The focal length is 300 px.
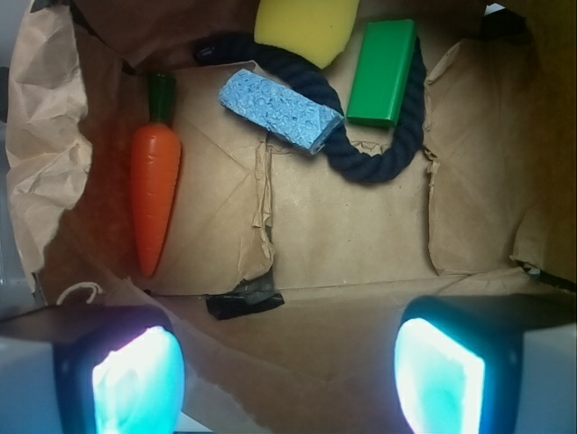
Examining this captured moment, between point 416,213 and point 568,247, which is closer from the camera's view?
point 568,247

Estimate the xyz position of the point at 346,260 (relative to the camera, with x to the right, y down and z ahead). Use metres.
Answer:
(0.046, 0.026, 0.193)

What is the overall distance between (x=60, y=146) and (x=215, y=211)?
105mm

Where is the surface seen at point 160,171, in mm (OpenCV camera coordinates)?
(-70, -31, 181)

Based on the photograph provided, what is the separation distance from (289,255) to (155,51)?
0.156 m

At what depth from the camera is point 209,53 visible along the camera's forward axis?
0.185 m

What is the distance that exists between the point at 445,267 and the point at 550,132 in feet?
0.329

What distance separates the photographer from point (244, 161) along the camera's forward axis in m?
0.195

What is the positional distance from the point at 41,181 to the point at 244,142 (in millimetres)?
122

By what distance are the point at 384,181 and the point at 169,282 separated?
153 mm

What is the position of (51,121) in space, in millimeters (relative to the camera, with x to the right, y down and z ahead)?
(-78, -35, 98)

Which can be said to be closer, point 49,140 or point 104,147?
point 49,140

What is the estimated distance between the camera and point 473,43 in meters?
0.172

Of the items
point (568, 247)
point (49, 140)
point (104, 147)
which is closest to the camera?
point (49, 140)

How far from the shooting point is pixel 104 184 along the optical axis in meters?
0.178

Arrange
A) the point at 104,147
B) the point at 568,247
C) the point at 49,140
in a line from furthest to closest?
the point at 104,147, the point at 568,247, the point at 49,140

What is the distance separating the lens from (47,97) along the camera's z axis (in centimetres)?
9.7

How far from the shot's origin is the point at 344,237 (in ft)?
0.634

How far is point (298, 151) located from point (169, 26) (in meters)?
0.108

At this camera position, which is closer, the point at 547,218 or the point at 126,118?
the point at 547,218

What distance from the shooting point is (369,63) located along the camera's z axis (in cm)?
17.5

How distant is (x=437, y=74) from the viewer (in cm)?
17.0

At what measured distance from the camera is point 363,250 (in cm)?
19.2
